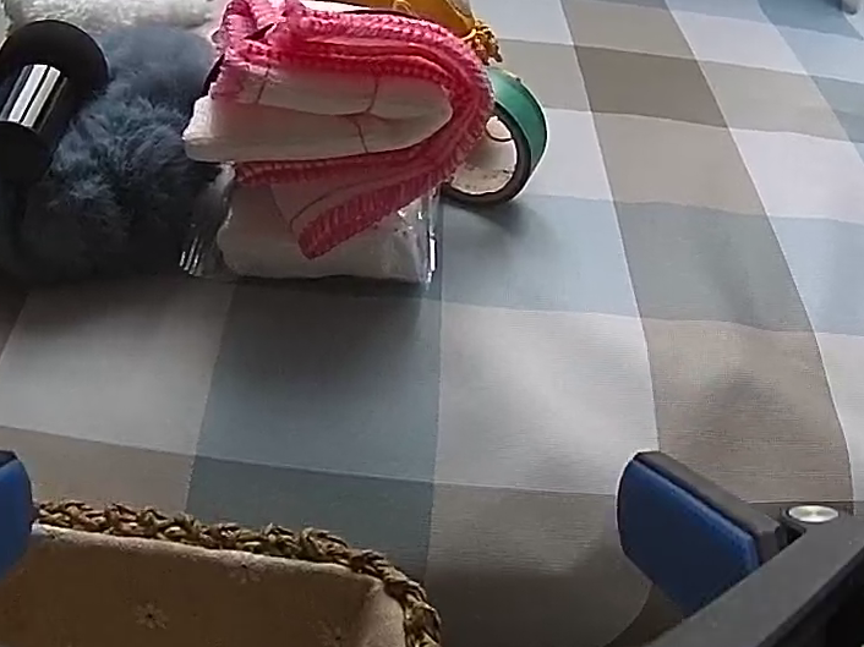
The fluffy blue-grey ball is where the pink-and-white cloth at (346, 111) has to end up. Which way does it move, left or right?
left
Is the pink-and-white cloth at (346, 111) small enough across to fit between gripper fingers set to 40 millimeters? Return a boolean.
False
